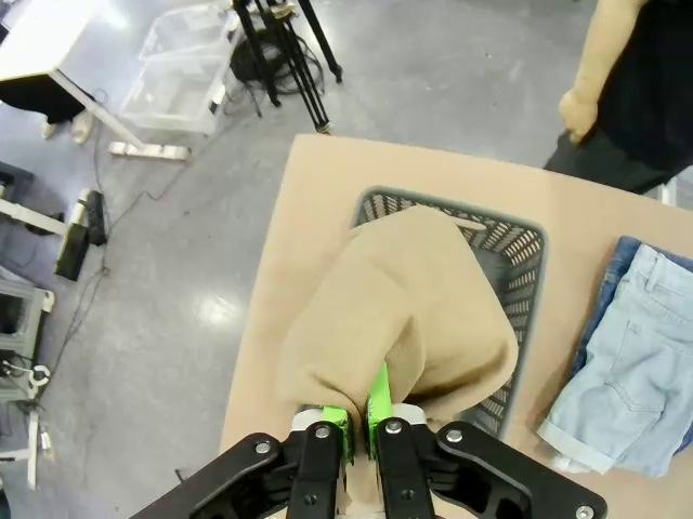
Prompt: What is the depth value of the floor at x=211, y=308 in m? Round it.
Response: It's about 1.5 m away.

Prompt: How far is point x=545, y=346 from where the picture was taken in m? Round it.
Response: It's roughly 0.5 m from the lens.

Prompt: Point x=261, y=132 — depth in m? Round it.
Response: 1.6 m, roughly.

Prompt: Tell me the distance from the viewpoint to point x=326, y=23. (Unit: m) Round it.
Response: 1.7 m.

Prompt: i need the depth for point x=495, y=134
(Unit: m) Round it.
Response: I'd estimate 1.5 m.

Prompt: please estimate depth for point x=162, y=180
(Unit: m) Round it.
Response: That's 1.7 m.

